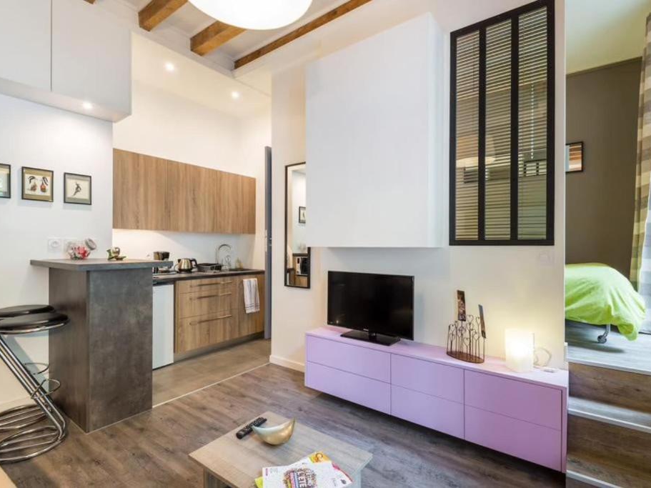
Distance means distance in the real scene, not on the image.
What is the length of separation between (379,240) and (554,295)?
122 centimetres

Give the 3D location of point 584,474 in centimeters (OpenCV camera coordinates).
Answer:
(137, 123, 170)

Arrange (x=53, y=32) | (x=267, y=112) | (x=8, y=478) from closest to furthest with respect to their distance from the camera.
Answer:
(x=8, y=478) → (x=53, y=32) → (x=267, y=112)

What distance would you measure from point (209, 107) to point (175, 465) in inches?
175

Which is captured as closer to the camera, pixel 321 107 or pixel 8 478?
pixel 8 478

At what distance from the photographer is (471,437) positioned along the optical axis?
82.2 inches

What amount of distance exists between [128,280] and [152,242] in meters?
1.85

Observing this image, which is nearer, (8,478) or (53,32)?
(8,478)

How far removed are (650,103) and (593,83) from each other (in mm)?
1150

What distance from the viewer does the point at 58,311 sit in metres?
2.60

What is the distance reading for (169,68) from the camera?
12.5 feet

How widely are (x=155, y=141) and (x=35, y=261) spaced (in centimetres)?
212

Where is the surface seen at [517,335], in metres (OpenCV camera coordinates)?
(1.22, 0.58, 2.04)

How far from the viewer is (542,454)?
6.05 feet

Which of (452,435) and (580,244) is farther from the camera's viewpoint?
(580,244)

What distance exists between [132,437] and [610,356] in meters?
3.29

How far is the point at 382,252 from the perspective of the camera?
2879 mm

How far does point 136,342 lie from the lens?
8.38 ft

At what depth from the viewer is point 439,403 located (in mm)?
2221

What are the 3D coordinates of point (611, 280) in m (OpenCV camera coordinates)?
(2.11, 0.27, 2.36)

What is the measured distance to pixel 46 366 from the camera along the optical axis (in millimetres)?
2803

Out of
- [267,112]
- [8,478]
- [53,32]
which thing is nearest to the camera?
[8,478]

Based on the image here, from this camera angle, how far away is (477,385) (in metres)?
2.07
